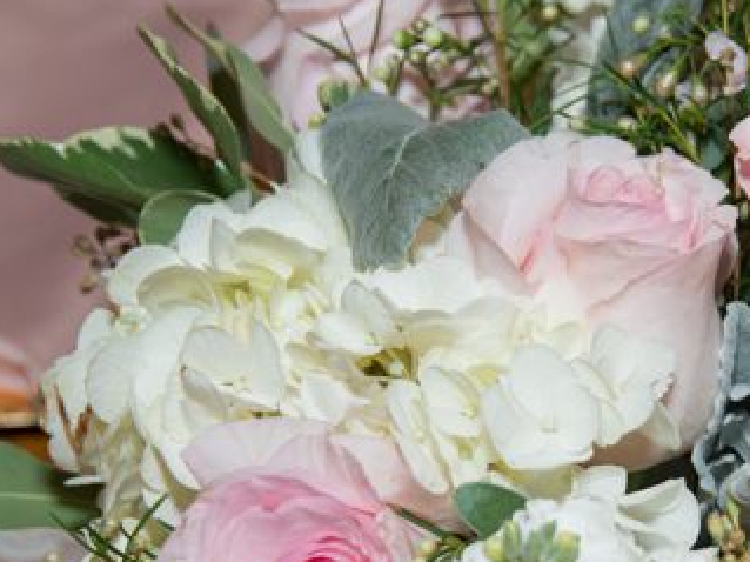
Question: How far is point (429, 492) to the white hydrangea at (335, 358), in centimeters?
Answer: 3.3 cm

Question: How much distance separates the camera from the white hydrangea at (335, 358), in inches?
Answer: 21.6 in

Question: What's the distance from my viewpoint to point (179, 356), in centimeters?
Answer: 55.1 cm

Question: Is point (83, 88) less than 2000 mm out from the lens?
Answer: yes

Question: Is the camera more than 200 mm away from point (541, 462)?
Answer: yes

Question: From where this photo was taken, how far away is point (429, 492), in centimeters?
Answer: 54.1 cm

